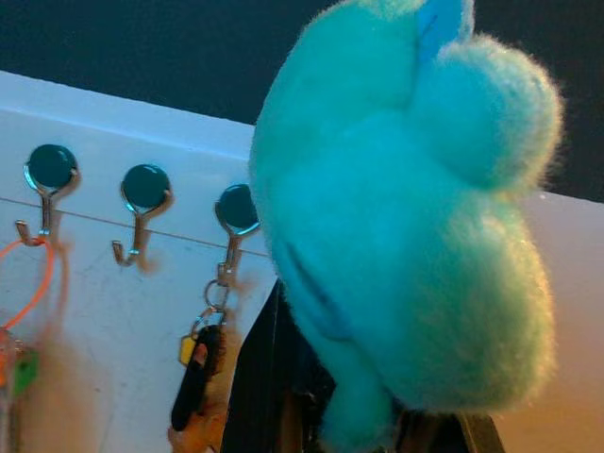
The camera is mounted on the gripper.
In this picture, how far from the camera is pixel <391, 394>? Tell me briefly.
62 millimetres from the camera.

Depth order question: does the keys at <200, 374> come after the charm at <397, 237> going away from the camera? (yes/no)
yes

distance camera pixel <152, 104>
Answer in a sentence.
The depth is 170 millimetres.

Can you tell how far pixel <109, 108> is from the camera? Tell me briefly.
Maybe 170 millimetres.

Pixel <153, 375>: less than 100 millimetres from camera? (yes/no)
no

